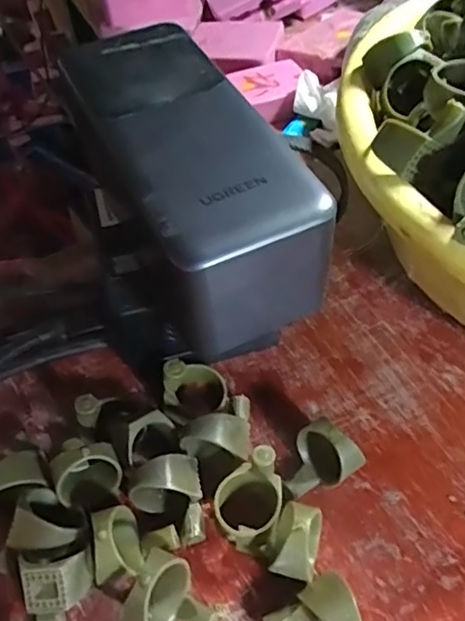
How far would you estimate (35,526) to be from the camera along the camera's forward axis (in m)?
0.188

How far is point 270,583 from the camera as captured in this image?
19.2cm

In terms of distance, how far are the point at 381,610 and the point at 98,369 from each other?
5.84 inches

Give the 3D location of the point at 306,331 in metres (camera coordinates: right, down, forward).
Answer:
(0.033, 0.010, 0.255)

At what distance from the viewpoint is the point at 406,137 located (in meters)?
0.198

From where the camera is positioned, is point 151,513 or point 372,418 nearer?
point 151,513

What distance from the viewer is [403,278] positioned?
27.3 centimetres

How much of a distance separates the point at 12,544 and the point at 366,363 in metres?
0.156

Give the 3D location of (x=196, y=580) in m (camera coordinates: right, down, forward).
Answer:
(-0.013, 0.095, 0.194)

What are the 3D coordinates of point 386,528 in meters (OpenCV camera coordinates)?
(0.056, 0.079, 0.202)

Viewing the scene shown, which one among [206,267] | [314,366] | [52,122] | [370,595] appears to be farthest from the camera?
[52,122]

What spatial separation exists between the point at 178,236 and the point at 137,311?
0.191 feet

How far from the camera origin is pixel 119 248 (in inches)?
9.06

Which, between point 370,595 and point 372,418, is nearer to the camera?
point 370,595

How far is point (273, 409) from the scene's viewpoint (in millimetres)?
234

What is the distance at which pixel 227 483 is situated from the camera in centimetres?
20.1

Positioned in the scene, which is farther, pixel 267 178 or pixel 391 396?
pixel 391 396

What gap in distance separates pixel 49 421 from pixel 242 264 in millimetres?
124

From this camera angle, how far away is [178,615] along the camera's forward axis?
0.604 ft

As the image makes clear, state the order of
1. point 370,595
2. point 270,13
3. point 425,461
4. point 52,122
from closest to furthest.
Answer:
point 370,595 → point 425,461 → point 270,13 → point 52,122

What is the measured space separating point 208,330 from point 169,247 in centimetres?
3.3

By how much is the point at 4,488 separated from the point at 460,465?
0.557 ft

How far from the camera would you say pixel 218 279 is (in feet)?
0.537
